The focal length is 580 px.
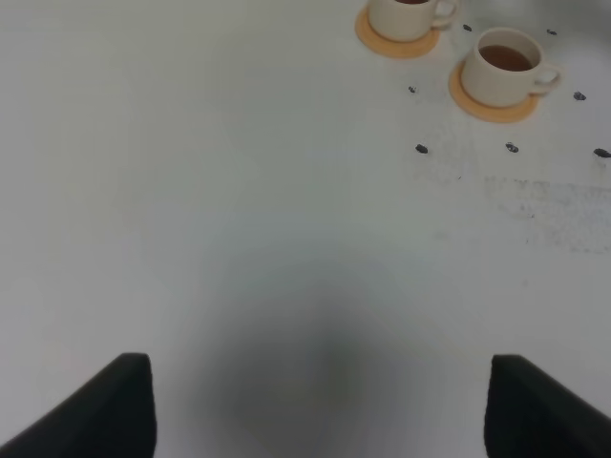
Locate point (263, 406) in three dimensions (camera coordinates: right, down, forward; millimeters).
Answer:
(-22, 95, 305)

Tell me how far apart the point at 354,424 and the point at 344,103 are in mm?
245

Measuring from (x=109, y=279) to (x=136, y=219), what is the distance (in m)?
0.04

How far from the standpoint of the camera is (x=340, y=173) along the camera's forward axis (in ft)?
1.33

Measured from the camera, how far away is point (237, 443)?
29.4 cm

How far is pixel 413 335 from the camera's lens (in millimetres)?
334

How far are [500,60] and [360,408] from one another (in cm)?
28.8

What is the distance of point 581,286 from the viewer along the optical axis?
0.36 m

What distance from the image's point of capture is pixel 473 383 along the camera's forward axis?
32.0 cm

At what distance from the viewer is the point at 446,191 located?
1.315ft

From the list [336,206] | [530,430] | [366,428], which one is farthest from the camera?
[336,206]

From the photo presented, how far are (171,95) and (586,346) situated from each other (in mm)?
329

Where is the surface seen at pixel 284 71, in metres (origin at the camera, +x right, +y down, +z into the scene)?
(-0.016, -0.124, 0.467)

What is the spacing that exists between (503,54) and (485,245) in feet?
0.53

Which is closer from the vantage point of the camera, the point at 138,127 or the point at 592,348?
the point at 592,348

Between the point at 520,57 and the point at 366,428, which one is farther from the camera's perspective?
the point at 520,57

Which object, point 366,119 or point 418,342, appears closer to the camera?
point 418,342

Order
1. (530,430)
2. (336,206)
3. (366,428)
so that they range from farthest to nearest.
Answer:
(336,206) > (366,428) > (530,430)

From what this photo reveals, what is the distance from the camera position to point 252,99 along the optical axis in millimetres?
445

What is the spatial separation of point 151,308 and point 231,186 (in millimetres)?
102

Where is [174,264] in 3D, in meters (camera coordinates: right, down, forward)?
(-0.079, 0.024, 0.353)

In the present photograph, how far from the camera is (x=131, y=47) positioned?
0.47 meters

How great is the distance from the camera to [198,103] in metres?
0.44
